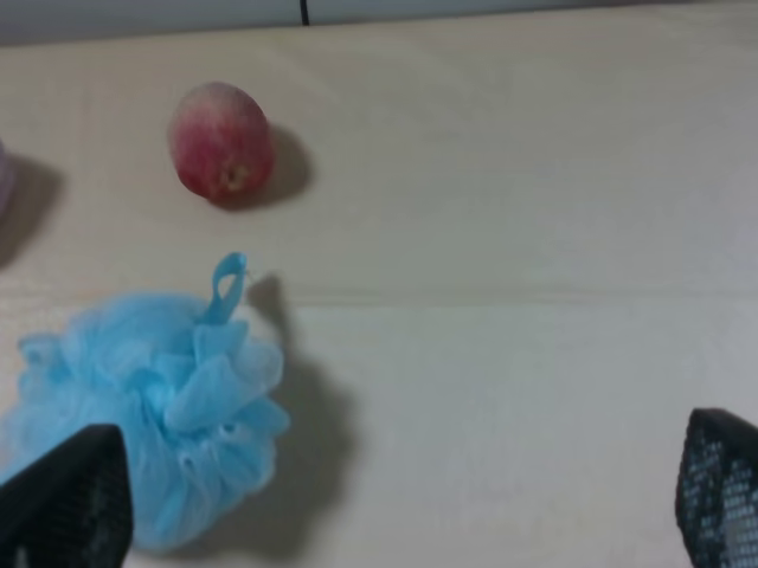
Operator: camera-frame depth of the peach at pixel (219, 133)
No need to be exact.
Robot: roughly 45 cm
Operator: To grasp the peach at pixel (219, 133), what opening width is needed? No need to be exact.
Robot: roughly 6 cm
